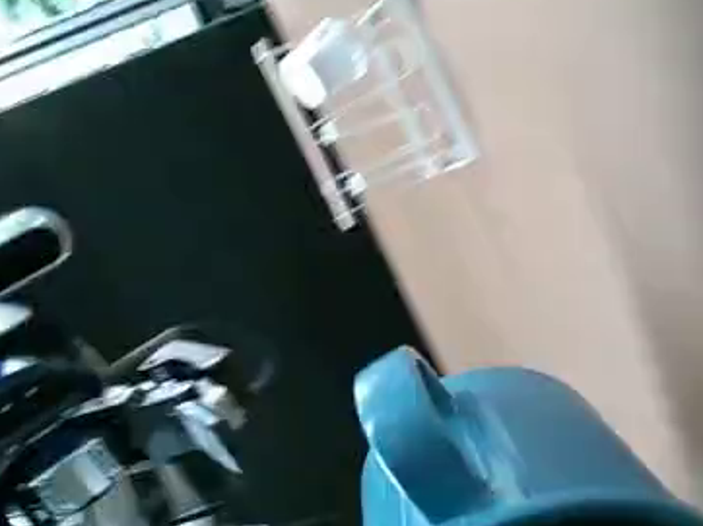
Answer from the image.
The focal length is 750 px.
Compare the depth of the point at (412,377) and the point at (669,117). Which is farther?
A. the point at (412,377) B. the point at (669,117)
B
Check which of the point at (494,142) and the point at (336,365) is farther from the camera.
A. the point at (336,365) B. the point at (494,142)
A
I'd like to know which is nearer the camera: the point at (369,424) or the point at (276,313).
A. the point at (369,424) B. the point at (276,313)
A
Where along the depth axis is the point at (451,342), counting from the camera?
A. 1.34 metres B. 0.76 metres
A
